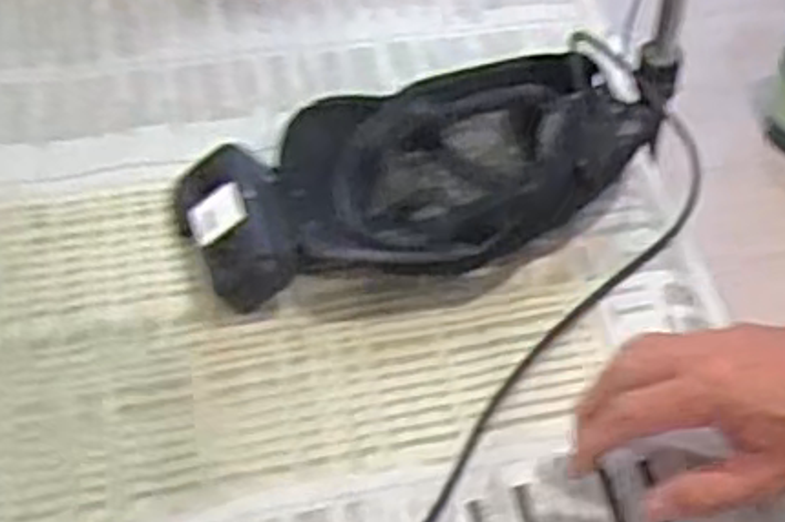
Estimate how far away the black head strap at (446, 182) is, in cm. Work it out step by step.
Opposite edges: (175, 226), (661, 123)
True size ≈ 30.9 cm
Size in pixels = √((661 - 175)² + (226 - 123)²) = 497 px
Focal length ≈ 1060 px
Depth = focal length × true size / size in pixels = 1060 × 30.9 / 497 = 65.9 cm
